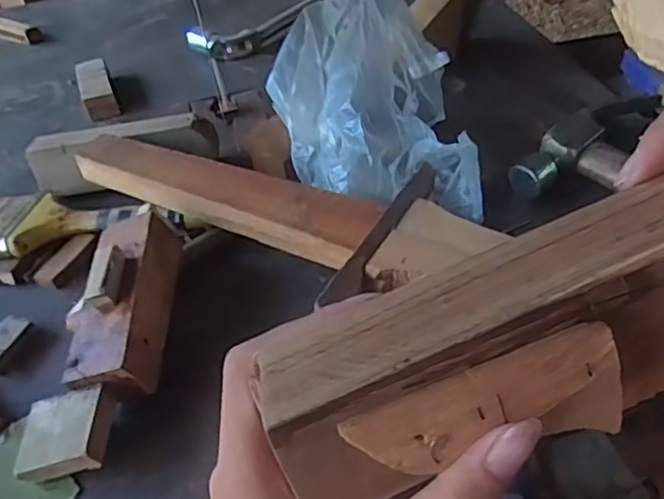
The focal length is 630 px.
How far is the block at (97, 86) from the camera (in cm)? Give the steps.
Endpoints: (86, 60), (106, 120)
Physical size ≈ 5.5 cm
Size in the image = √((106 − 86)² + (120 − 60)²) = 63 px
Depth = focal length × physical size / size in the image = 630 × 5.5 / 63 = 55.0 cm
